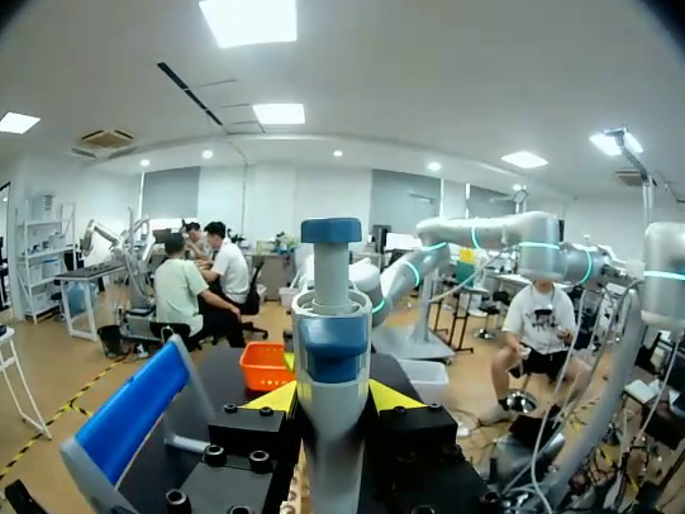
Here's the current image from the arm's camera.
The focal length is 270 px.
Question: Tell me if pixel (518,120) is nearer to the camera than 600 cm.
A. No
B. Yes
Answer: B

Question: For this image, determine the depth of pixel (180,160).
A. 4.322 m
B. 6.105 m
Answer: A

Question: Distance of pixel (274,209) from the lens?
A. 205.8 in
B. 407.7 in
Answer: A

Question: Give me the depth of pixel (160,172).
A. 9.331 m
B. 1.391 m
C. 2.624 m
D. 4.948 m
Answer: D

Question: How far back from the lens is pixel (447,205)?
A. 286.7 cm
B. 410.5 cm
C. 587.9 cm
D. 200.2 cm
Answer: C

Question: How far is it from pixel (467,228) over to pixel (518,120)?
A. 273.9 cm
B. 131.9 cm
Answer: A

